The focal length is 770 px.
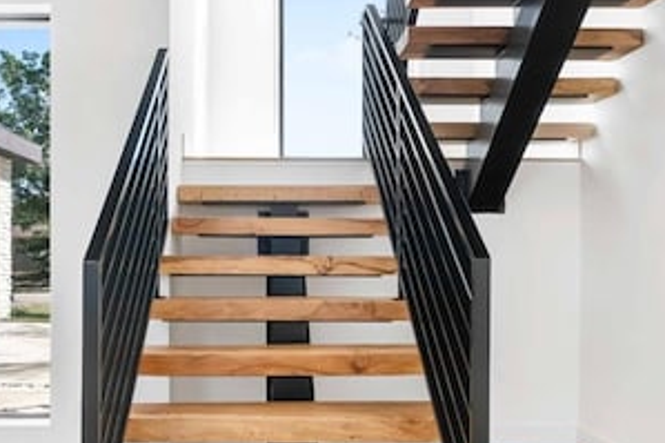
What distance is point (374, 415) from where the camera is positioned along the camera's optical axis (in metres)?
2.55

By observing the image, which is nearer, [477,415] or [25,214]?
[477,415]

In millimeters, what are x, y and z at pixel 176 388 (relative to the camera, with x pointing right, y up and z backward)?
(-829, -887, -4003)

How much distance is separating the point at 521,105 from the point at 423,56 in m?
0.64

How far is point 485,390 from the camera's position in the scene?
6.89ft

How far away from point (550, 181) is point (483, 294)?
2.55 meters

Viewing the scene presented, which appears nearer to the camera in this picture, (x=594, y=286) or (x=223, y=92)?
(x=594, y=286)

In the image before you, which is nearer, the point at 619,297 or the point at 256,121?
the point at 619,297

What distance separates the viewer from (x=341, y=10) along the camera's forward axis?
21.9 ft

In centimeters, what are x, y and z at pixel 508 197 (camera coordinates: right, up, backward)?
(100, 13, -446)

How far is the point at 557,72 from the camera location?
3340mm

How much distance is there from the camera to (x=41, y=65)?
153 inches

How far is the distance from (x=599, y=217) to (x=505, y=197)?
0.51m

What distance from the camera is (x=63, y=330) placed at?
3661 millimetres

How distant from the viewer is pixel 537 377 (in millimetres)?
4405

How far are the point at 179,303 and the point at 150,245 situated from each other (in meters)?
0.27

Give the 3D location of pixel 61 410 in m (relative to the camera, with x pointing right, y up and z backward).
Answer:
(-1.32, -0.92, -3.63)

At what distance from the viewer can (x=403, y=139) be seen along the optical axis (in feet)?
10.5

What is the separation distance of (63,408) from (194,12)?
2.58 m

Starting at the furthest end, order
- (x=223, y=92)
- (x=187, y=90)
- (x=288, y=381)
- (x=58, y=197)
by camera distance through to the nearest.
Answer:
(x=223, y=92) → (x=187, y=90) → (x=58, y=197) → (x=288, y=381)

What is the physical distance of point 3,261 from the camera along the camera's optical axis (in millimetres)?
3868

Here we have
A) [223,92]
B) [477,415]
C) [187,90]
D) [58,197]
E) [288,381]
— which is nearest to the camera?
[477,415]

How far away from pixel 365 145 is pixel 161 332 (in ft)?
5.17
